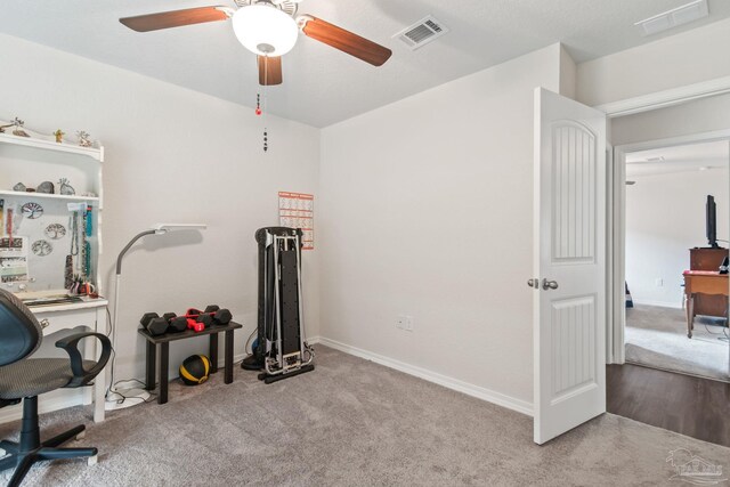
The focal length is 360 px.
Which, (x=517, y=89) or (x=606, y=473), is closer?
(x=606, y=473)

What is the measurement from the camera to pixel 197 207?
3.15m

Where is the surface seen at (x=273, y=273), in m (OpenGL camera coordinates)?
(-0.81, -0.26, -3.16)

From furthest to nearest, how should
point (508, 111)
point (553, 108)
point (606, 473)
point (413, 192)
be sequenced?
1. point (413, 192)
2. point (508, 111)
3. point (553, 108)
4. point (606, 473)

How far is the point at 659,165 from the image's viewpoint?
19.0ft

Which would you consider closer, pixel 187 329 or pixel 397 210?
pixel 187 329

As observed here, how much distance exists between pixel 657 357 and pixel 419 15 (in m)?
3.96

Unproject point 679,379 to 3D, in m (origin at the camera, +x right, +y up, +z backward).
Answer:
(2.71, -1.17, -3.09)

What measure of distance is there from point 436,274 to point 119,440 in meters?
2.40

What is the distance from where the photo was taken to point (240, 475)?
179 cm

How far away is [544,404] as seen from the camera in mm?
2064

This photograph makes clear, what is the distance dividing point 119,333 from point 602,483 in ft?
10.6

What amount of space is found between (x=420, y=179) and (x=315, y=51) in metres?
1.30

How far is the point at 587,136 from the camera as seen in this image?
2.37 m

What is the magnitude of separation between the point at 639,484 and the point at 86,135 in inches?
151

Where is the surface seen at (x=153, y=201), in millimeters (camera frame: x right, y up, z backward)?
(-1721, 343, -2908)

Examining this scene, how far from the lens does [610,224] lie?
345 centimetres

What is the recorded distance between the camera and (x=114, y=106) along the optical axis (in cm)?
272

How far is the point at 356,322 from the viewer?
370cm

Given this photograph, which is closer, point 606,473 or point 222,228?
point 606,473

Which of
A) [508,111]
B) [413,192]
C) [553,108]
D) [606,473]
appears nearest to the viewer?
[606,473]

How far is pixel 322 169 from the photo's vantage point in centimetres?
408

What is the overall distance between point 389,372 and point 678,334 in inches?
155
